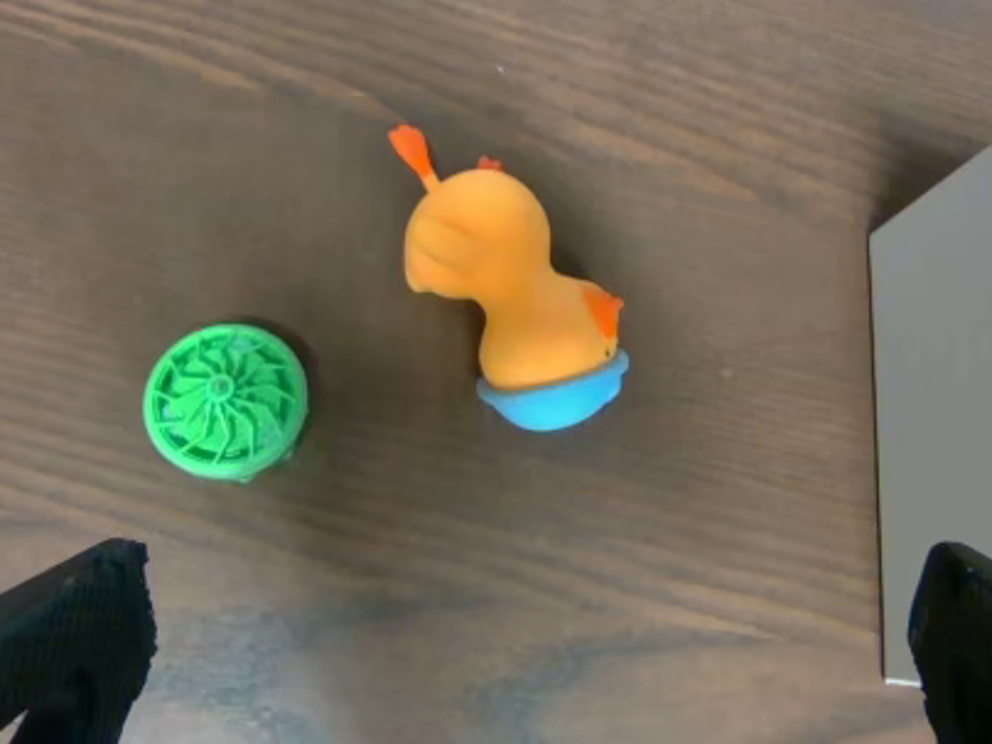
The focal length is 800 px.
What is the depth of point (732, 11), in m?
0.39
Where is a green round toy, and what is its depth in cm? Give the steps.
Location: (229, 384)
Opposite edges: (143, 402), (305, 402)
Size in pixels = 305 - 143 = 162 px
Physical size ≈ 5.1 cm
Distance from the camera = focal length * physical size / size in pixels = 800 * 5.1 / 162 = 25.2 cm
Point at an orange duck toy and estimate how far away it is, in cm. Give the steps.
Location: (551, 359)
Opposite edges: (425, 197), (600, 409)
Size in pixels = sqrt((600 - 425)^2 + (409 - 197)^2) = 275 px
Physical size ≈ 9.5 cm
Distance from the camera = focal length * physical size / size in pixels = 800 * 9.5 / 275 = 27.6 cm
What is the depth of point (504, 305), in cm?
27.3
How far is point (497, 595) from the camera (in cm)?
28.0
